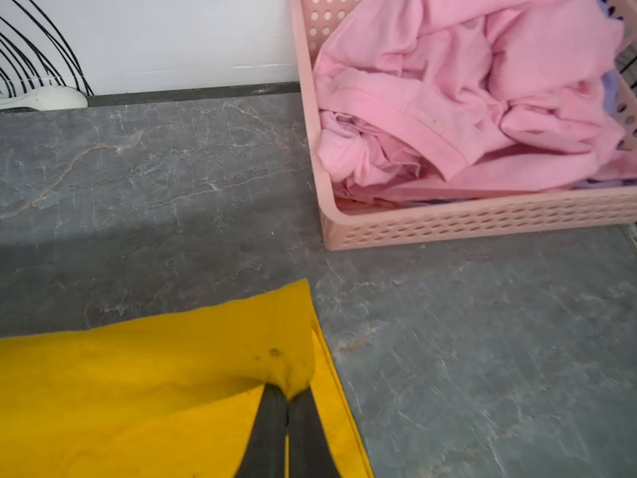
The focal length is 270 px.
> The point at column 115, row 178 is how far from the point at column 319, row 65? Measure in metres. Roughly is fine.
approx. 0.23 m
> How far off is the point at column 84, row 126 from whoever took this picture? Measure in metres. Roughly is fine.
approx. 0.27 m
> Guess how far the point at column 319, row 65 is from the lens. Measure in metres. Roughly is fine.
approx. 0.23 m
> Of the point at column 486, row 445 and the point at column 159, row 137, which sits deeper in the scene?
the point at column 159, row 137
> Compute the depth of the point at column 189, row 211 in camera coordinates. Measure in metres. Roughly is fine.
approx. 0.26 m
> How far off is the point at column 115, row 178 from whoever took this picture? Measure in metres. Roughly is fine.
approx. 0.26 m
